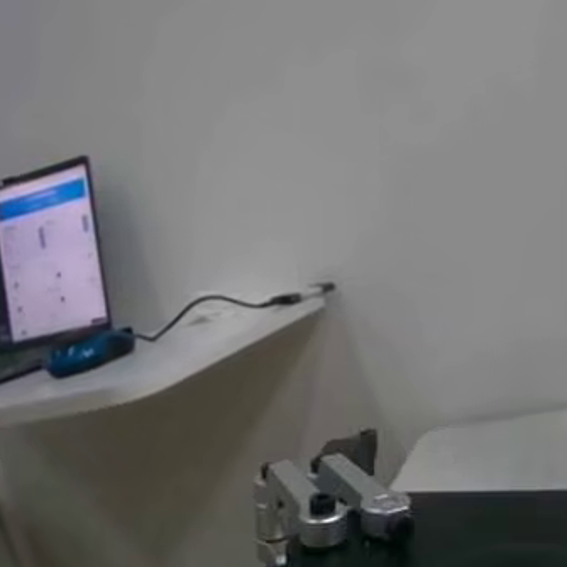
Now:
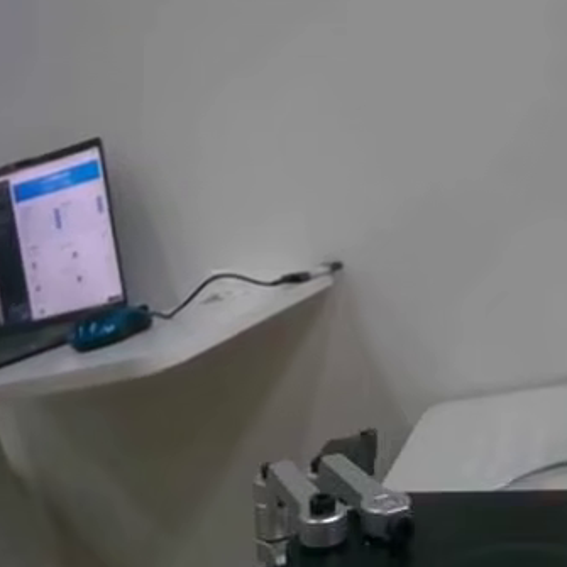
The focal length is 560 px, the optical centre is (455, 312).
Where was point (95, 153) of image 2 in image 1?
[82, 171]
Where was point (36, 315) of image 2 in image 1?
[16, 337]
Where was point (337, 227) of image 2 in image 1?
[329, 247]
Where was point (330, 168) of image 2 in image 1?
[323, 187]
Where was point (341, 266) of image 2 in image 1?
[333, 287]
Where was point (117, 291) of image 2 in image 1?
[101, 313]
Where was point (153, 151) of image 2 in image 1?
[141, 169]
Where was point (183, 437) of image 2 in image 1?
[169, 463]
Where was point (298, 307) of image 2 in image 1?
[289, 329]
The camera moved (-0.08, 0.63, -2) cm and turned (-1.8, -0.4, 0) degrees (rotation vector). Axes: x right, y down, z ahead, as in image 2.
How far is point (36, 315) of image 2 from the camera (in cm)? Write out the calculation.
In image 1: (16, 337)
Lens distortion: too large to triangulate
Estimated depth: about 76.6 cm
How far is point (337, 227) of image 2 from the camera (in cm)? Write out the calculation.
In image 1: (329, 247)
Lens distortion: small
With the camera's turn undone = (329, 247) rotated by (1.8, 0.4, 0) degrees = (333, 229)
Shift in x = 333 - 337 = -4 px, too small to triangulate
Estimated depth: about 73.2 cm
